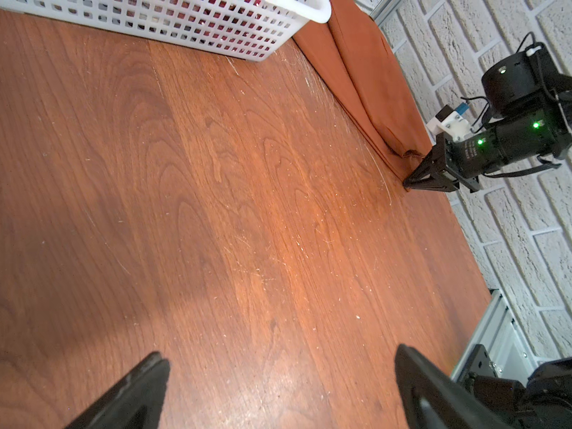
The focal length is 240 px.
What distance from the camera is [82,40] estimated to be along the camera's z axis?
0.224 meters

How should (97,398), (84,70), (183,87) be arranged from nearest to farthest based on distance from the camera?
(97,398), (84,70), (183,87)

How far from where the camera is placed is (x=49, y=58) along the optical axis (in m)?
0.205

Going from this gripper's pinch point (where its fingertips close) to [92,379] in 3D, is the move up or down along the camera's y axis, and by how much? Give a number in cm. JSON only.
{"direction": "down", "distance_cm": 5.3}

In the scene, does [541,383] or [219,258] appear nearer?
[219,258]

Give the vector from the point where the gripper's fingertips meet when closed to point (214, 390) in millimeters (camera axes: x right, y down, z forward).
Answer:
(-59, 84, 102)

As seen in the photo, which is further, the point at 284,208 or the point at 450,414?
the point at 284,208

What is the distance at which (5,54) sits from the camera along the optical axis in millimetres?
190

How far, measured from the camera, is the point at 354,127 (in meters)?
0.446

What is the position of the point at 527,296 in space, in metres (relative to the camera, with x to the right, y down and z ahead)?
(0.555, 0.175, 0.548)

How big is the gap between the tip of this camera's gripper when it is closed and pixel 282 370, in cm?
16.7

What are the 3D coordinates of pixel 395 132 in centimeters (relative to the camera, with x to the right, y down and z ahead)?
(21.7, -15.2, 48.0)

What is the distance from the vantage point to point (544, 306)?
1.738ft

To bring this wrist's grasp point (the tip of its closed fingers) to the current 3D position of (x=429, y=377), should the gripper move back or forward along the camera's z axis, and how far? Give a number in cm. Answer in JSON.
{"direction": "back", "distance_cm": 2.1}

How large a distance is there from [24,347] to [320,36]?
56.9cm

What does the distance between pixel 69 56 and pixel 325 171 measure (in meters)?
0.299

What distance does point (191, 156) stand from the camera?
249 millimetres

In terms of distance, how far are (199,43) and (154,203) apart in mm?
186

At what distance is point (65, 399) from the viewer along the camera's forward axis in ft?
0.493

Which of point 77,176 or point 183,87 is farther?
point 183,87

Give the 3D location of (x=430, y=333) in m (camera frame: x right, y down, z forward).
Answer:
(0.233, 0.179, 0.384)

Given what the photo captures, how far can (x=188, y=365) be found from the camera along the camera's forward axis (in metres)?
0.192

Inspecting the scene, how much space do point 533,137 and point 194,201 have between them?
1.475 ft

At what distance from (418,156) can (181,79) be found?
18.34 inches

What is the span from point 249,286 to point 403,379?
17.4 cm

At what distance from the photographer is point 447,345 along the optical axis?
40.0 cm

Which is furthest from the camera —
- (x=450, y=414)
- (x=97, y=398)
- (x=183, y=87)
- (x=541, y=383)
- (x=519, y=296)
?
(x=519, y=296)
